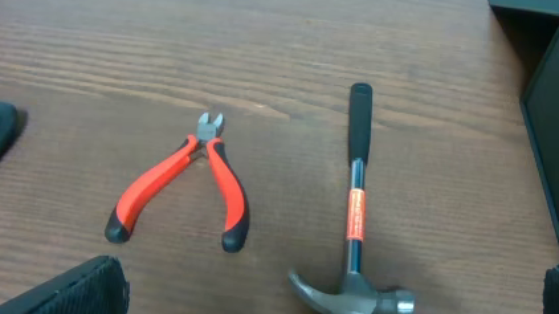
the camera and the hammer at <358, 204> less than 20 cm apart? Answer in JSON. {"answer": false}
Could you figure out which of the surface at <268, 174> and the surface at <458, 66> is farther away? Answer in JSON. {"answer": "surface at <458, 66>"}
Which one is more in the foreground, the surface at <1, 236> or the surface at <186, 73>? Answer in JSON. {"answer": "surface at <1, 236>"}
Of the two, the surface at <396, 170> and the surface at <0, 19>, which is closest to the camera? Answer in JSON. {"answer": "surface at <396, 170>"}
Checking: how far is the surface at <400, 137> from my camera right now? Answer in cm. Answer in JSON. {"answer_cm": 30.9}
